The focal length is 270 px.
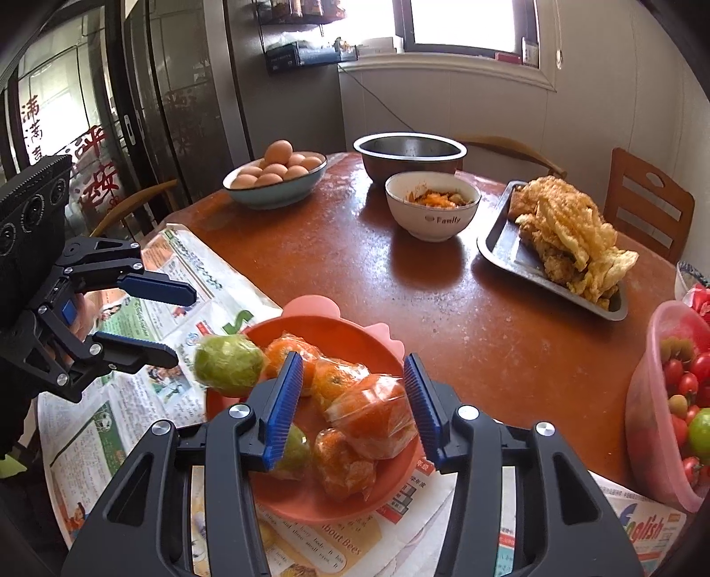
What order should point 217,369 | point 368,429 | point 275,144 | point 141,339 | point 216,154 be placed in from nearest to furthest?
point 368,429
point 217,369
point 141,339
point 275,144
point 216,154

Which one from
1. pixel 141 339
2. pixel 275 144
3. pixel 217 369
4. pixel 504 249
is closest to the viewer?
pixel 217 369

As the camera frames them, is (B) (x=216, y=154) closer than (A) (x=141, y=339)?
No

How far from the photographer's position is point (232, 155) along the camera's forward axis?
722mm

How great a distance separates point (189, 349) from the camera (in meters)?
0.22

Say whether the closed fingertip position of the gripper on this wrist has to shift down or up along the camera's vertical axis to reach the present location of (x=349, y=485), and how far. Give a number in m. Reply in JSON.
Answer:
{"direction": "down", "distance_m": 0.063}

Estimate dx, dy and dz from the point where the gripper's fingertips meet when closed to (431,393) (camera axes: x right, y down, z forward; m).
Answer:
(0.027, -0.001, -0.040)

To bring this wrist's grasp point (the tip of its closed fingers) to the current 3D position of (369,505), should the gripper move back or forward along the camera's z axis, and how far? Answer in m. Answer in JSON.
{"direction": "back", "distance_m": 0.019}

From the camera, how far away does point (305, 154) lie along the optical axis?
1.556 ft

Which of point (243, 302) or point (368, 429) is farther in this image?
point (243, 302)

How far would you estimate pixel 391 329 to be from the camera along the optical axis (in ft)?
0.75

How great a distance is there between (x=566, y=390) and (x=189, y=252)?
0.47 meters

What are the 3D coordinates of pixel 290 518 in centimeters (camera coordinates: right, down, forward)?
(-3.3, 12.1, 10.6)

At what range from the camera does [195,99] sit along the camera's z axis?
24.59 inches

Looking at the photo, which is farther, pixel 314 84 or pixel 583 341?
pixel 314 84

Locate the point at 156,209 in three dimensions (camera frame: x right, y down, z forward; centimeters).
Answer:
(-127.7, -54.5, 138.4)

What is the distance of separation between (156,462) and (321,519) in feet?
0.33

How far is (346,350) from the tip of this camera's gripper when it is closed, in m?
0.07

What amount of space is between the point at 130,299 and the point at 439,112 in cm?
116.2

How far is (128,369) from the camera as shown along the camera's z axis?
4.06 inches

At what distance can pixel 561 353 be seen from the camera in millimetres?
187

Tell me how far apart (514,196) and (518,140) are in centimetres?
74.3

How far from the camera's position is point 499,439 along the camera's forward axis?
64mm

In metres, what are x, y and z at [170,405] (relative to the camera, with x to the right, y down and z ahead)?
(-0.155, 0.095, 0.180)

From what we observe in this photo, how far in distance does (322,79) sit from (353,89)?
165 mm

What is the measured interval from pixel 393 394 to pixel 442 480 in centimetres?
8.0

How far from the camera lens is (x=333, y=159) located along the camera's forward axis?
1.910 feet
